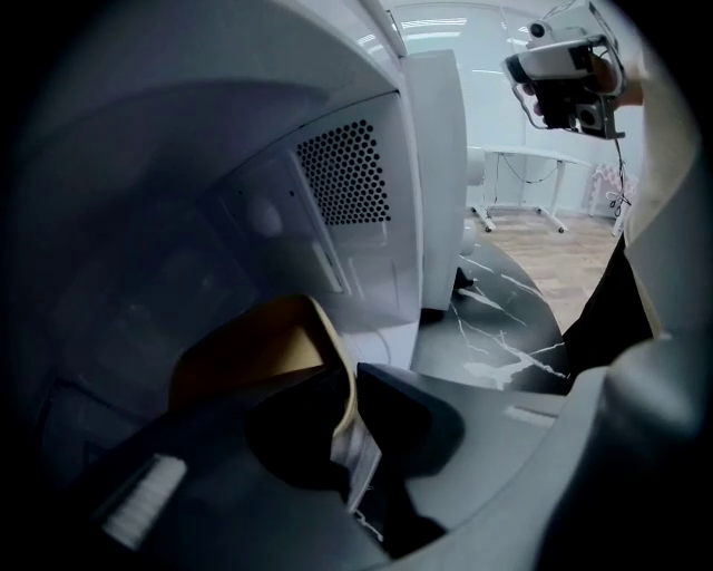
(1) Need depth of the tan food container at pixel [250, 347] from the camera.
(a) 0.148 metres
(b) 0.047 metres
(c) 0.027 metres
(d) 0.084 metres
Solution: a
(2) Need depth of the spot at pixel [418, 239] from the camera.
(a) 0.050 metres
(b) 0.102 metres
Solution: b
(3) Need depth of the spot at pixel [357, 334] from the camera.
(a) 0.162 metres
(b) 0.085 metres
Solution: a
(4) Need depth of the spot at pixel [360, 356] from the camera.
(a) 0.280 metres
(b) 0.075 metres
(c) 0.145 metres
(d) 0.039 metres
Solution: c
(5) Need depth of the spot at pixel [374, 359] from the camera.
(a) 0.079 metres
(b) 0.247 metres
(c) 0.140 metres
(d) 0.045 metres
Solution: c
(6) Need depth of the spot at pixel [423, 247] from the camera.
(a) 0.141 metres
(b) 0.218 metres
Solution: a
